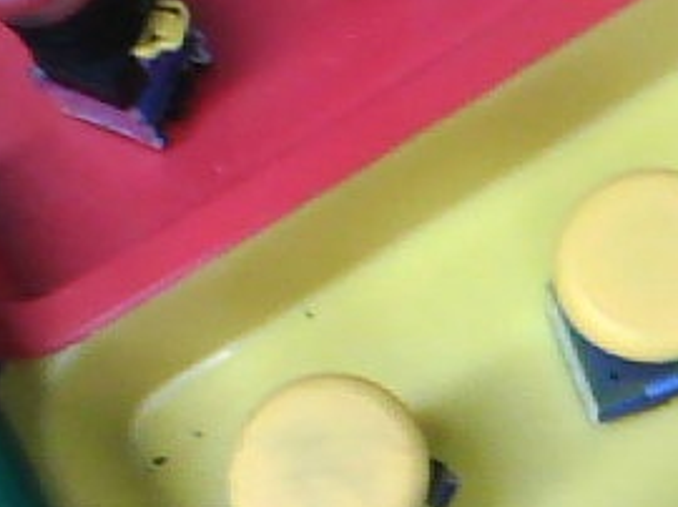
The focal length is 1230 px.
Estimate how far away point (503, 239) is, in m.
0.313
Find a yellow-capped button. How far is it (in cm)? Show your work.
Position in the image: (656, 247)
Endpoints: (654, 171), (654, 360)
Size in pixels = 360 − 171 = 189 px
Real size ≈ 3.6 cm
Depth = focal length × real size ÷ size in pixels = 1230 × 3.6 ÷ 189 = 23.4 cm
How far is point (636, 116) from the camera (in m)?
0.317
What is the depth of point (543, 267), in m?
0.310
